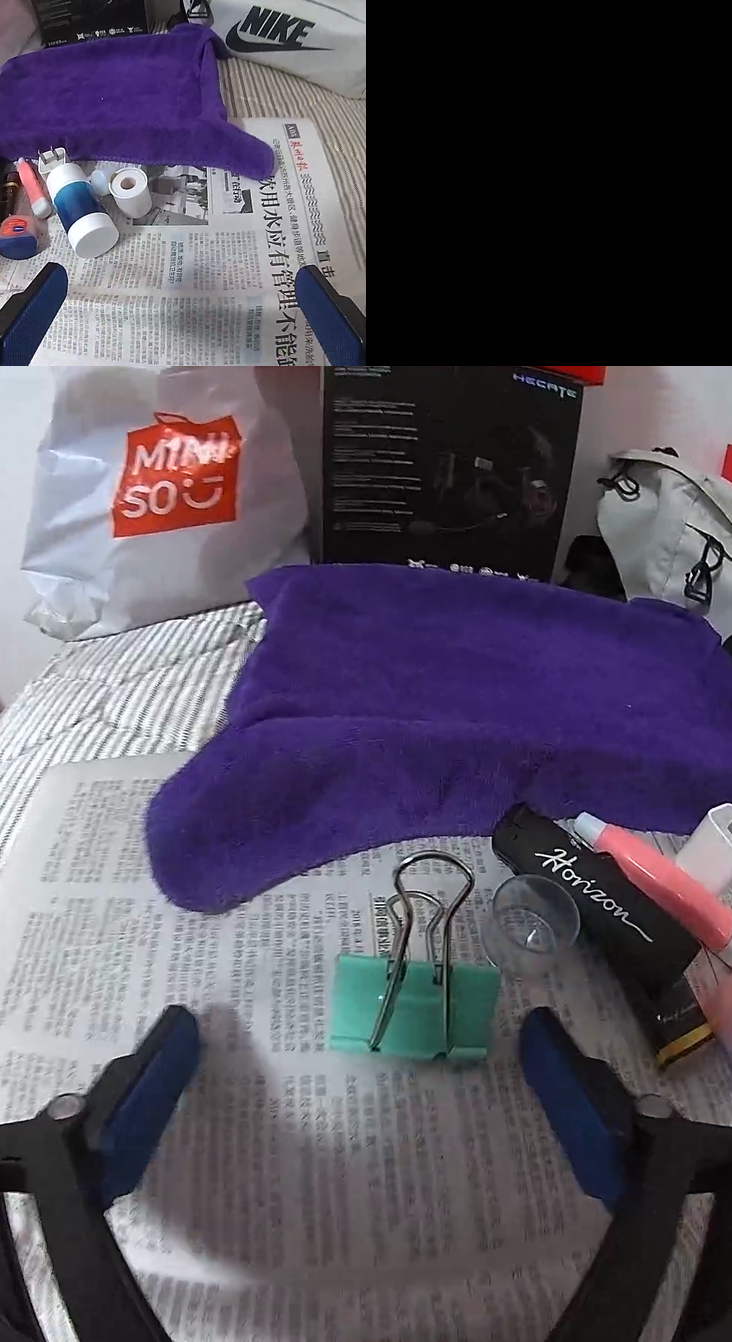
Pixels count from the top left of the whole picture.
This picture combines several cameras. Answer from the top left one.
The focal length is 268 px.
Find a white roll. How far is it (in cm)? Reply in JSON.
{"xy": [130, 191], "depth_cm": 19.4}
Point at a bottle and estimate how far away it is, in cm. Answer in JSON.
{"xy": [82, 207], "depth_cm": 18.3}
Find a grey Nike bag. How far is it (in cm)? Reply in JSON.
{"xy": [311, 23], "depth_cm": 24.7}
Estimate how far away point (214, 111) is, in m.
0.225
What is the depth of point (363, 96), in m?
0.294
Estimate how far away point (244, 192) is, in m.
0.220
